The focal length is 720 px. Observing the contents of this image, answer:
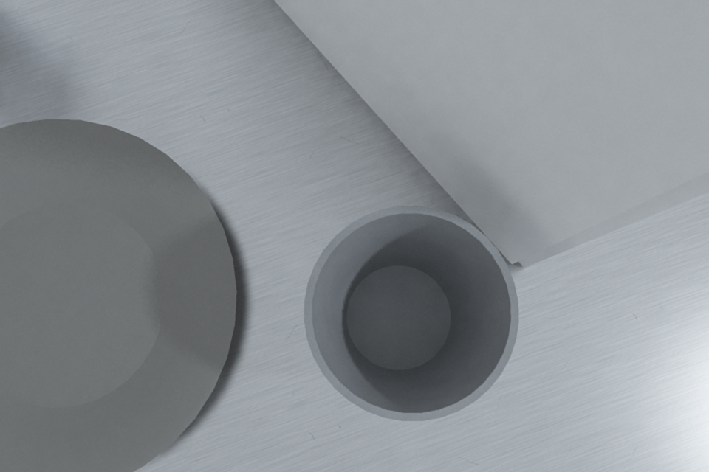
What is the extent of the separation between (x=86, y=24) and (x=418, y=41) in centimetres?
21.2

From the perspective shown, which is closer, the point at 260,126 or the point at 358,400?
the point at 358,400

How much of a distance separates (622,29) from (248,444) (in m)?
0.268

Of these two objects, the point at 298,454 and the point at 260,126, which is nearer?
the point at 298,454

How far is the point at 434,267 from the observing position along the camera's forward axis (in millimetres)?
338

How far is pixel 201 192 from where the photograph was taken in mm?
344

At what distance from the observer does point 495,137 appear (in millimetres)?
253

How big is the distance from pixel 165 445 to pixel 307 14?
0.696 feet

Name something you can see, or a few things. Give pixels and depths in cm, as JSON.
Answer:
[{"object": "cup", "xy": [411, 313], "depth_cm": 35.2}]

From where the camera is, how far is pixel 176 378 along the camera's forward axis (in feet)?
1.113

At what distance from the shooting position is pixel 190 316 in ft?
1.133

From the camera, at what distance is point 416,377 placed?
327 millimetres

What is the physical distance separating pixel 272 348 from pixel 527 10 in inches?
8.91

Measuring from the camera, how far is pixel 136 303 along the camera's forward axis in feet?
1.159

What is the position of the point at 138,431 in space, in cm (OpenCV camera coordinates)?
(-10.0, 9.1, 33.4)

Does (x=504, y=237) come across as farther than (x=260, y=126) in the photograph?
No

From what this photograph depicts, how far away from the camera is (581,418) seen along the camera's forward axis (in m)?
0.349

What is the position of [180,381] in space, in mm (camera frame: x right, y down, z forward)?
(-82, 68, 338)
